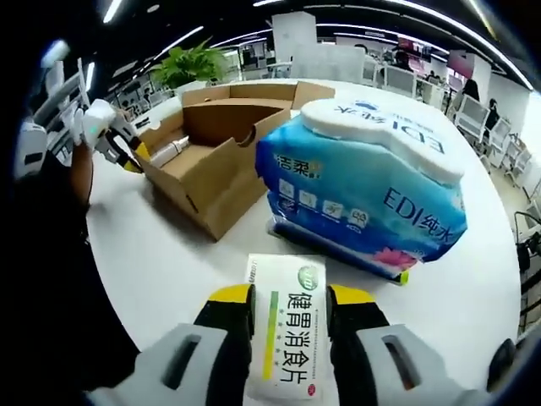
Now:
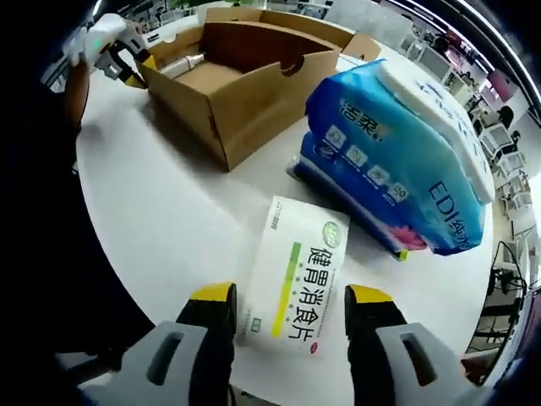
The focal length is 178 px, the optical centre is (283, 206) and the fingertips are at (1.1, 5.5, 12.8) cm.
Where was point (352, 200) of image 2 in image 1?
[330, 242]
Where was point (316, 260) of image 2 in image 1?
[295, 305]
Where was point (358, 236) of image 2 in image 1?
[351, 274]
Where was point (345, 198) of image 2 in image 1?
[323, 242]
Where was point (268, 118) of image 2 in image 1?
[240, 186]
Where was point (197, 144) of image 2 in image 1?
[189, 220]
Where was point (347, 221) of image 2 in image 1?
[323, 261]
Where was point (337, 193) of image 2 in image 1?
[315, 239]
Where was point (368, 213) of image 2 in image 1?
[348, 249]
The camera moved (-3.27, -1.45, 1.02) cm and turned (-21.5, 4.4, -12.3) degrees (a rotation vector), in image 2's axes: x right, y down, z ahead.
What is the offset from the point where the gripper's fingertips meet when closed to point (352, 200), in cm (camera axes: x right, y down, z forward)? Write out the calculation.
Same point in image 1: (330, 242)
Lens distortion: too large to triangulate
Depth ≈ 14.0 cm
Right of the camera ≈ 5.8 cm
Down from the camera ≈ -0.5 cm
Offset = (right, down, depth) - fingertips = (5.8, -0.5, 14.0) - (1.1, 5.5, 12.8) = (4.7, -6.0, 1.2) cm
Between the fingers? no
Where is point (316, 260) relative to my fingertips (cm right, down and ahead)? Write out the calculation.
Same point in image 1: (295, 305)
Lens distortion: large, but it mostly cancels out here
Corrected for the turn = (295, 305) rotated by (21.5, -4.4, 12.3) degrees = (268, 229)
Parallax in x = 268 - 316 = -48 px
Pixels from centre = 268 - 283 = -15 px
Depth = (focal length × move right - pixels from centre × move ahead) / parallax = (178 × (-3.27) - (-15) × 1.02) / (-48) = (-582.06 - (-15.3)) / (-48) = -566.76 / (-48) = 11.8 cm
Right of the camera ≈ 2.3 cm
Down from the camera ≈ 3.8 cm
Offset = (right, down, depth) - fingertips = (2.3, 3.8, 11.8) - (1.1, 5.5, 12.8) = (1.2, -1.7, -1.0) cm
Between the fingers? maybe
